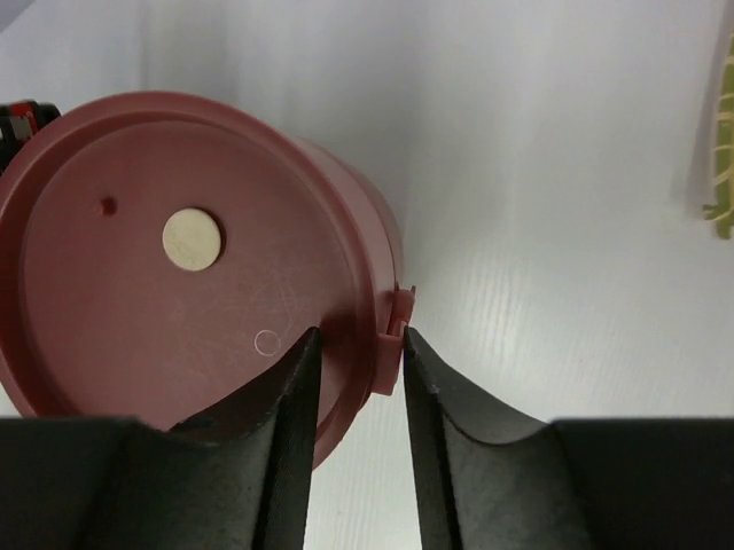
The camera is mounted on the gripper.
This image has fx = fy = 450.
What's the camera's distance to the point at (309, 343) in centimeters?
12.9 cm
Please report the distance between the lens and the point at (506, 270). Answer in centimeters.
29.2 cm
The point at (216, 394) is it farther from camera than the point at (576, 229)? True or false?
False
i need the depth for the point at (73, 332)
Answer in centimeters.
17.0 cm
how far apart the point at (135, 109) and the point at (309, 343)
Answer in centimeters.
9.5 cm
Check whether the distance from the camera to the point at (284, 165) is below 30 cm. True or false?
True
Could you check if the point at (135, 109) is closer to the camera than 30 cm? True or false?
True
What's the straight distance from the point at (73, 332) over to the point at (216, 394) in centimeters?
6.1 cm
